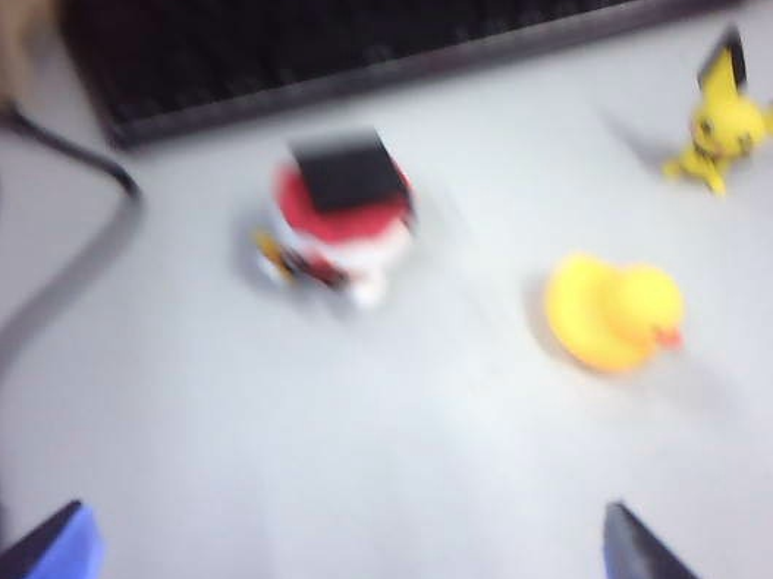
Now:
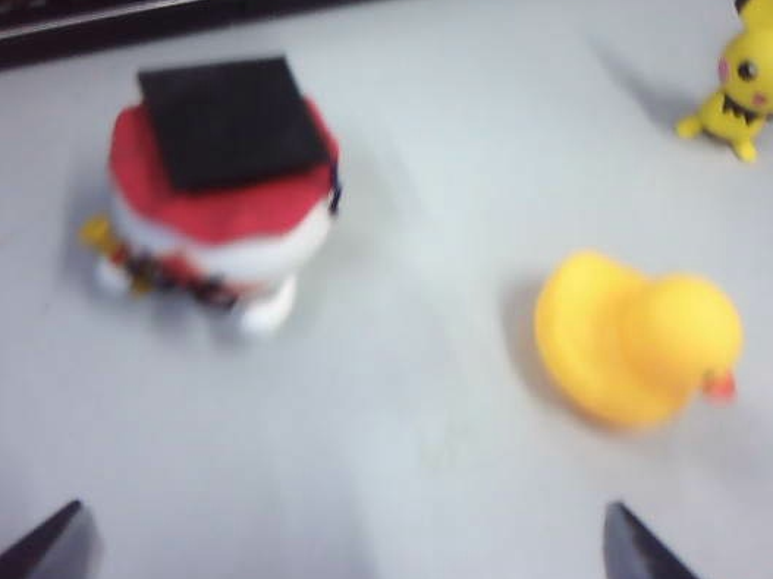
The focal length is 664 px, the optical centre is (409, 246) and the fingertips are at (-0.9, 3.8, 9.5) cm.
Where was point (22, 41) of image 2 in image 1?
[199, 122]
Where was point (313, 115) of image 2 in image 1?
[394, 165]
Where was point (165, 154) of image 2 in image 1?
[308, 189]
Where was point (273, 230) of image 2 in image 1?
[370, 235]
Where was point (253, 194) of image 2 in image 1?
[358, 213]
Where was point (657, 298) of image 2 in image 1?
[624, 281]
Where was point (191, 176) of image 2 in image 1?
[323, 202]
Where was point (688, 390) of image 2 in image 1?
[647, 342]
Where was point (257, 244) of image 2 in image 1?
[361, 243]
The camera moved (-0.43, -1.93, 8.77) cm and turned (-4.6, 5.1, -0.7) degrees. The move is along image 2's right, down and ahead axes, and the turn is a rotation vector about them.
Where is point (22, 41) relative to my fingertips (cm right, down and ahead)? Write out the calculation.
In image 1: (199, 122)
Lens distortion: small
With the camera's turn undone = (199, 122) rotated by (4.6, -5.1, 0.7) degrees = (129, 58)
Disparity in x = 129 − 22 = 107 px
Pixels from centre = 129 − 409 = -280 px
Depth = (focal length × move right − pixels from centre × move ahead) ÷ disparity = (664 × (-0.43) − (-280) × 8.77) ÷ 107 = (-285.52 − (-2455.6)) ÷ 107 = 2170.08 ÷ 107 = 20.3 cm
Right of the camera = (x − centre x) × depth ÷ focal length = (22 − 409) × 20.3 ÷ 664 = -11.8 cm
Down from the camera = (y − centre y) × depth ÷ focal length = (41 − 246) × 20.3 ÷ 664 = -6.3 cm
From the fingertips = (right, down, depth) − fingertips = (-11.8, -6.3, 20.3) − (-0.9, 3.8, 9.5) = (-10.9, -10.1, 10.8) cm
If I closed now, would that point be between the fingertips? no
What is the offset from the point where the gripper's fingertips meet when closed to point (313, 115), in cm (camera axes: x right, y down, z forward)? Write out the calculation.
In image 1: (394, 165)
Lens distortion: small
With the camera's turn undone = (394, 165) rotated by (4.6, -5.1, 0.7) degrees = (335, 109)
Disparity in x = 335 − 313 = 22 px
Pixels from centre = 335 − 409 = -74 px
Depth = (focal length × move right − pixels from centre × move ahead) ÷ disparity = (664 × (-0.43) − (-74) × 8.77) ÷ 22 = (-285.52 − (-648.98)) ÷ 22 = 363.46 ÷ 22 = 16.5 cm
Right of the camera = (x − centre x) × depth ÷ focal length = (313 − 409) × 16.5 ÷ 664 = -2.4 cm
Down from the camera = (y − centre y) × depth ÷ focal length = (115 − 246) × 16.5 ÷ 664 = -3.3 cm
From the fingertips = (right, down, depth) − fingertips = (-2.4, -3.3, 16.5) − (-0.9, 3.8, 9.5) = (-1.5, -7.1, 7.0) cm
If I closed now, would that point be between the fingertips? no
